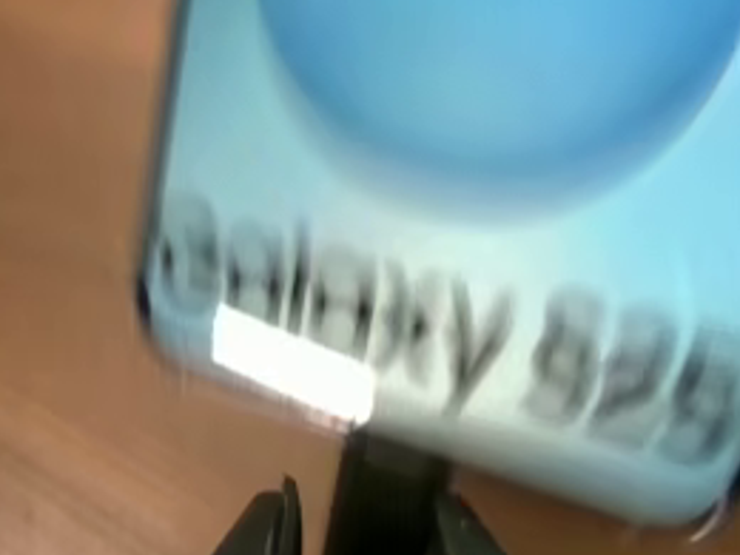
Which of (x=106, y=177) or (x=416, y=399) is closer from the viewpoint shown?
(x=416, y=399)

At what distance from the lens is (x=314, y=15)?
0.093 m

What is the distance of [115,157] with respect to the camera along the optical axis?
0.344 m

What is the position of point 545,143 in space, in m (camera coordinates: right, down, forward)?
(0.016, -0.013, 0.086)

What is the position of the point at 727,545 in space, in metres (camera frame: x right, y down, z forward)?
(0.094, 0.070, 0.249)

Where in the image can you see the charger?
[377,479]

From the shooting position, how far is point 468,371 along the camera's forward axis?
8.9 centimetres

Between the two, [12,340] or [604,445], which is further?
[12,340]

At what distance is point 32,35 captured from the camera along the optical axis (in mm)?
369

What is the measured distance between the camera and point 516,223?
0.286 ft

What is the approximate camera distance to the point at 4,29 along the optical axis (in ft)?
1.235

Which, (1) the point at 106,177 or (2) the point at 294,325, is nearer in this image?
(2) the point at 294,325

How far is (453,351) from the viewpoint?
9.0cm

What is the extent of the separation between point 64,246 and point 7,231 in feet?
0.099

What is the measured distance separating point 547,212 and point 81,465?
0.283 m

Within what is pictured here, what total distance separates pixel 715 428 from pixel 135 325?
27.3 centimetres

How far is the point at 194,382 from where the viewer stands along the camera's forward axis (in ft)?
1.045
